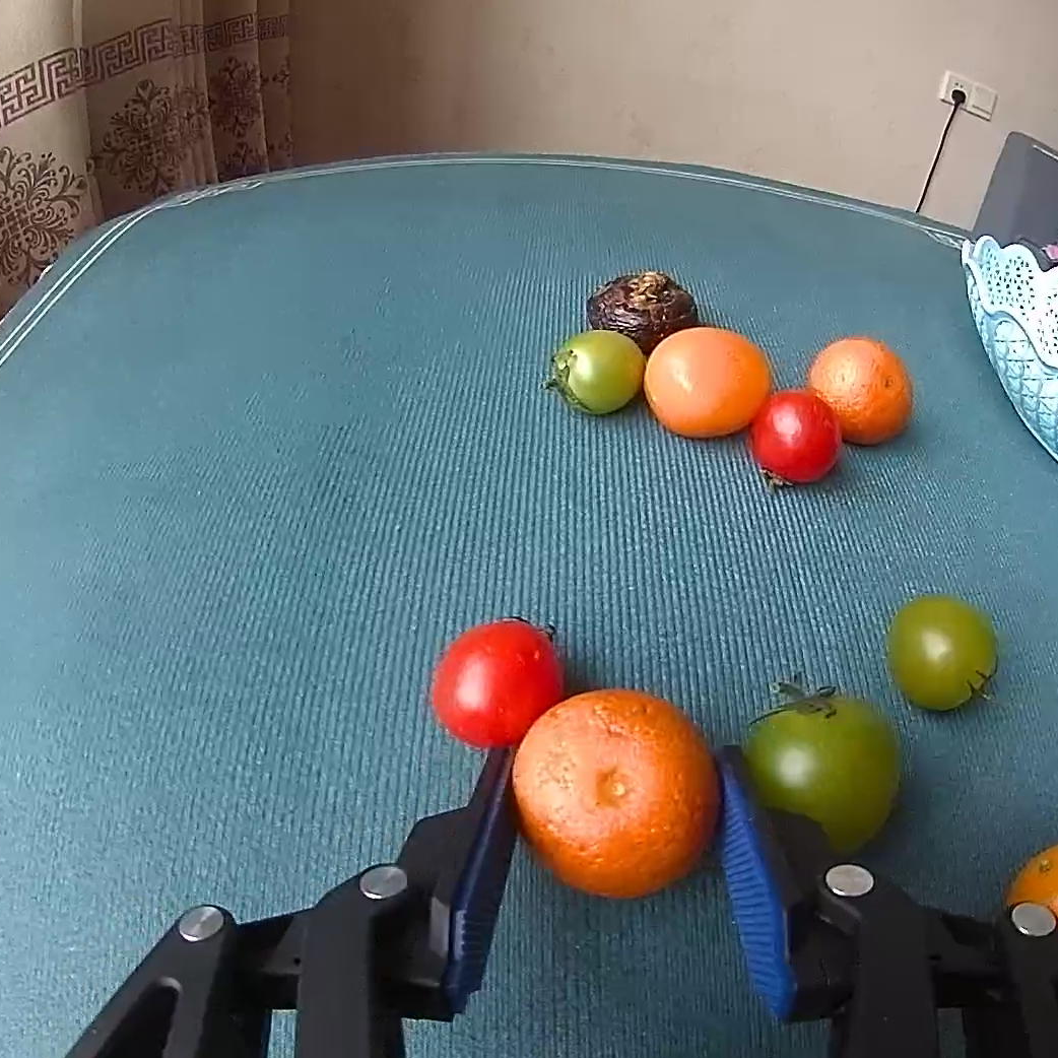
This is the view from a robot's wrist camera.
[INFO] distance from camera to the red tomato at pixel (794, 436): 18 cm
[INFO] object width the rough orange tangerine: 4 cm
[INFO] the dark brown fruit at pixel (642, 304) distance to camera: 21 cm
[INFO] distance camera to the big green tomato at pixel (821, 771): 11 cm
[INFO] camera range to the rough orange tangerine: 10 cm
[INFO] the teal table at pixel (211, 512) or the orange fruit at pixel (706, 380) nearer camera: the teal table
